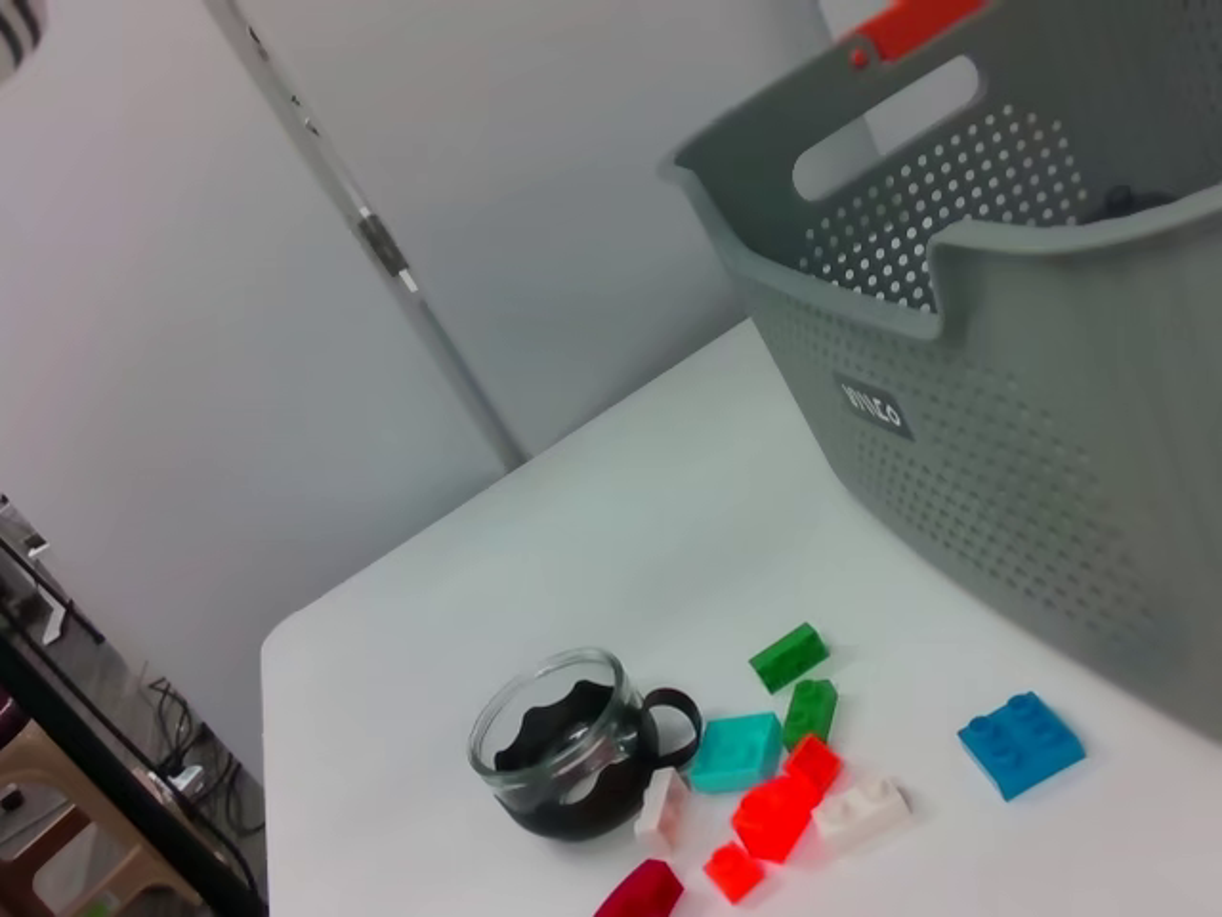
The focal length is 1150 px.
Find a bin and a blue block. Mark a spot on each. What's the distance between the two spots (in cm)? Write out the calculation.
Bin: pixel (1032, 402), depth: about 32.9 cm
Blue block: pixel (1024, 742), depth: about 39.9 cm
Difference in the image plane: about 11.5 cm
Depth difference = 39.9 - 32.9 = 7.0 cm
Distance = sqrt(difference in the image plane^2 + depth difference^2) = sqrt(11.5^2 + 7.0^2) = 13.5 cm
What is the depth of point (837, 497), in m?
0.599
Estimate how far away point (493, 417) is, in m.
0.860
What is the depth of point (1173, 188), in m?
0.613
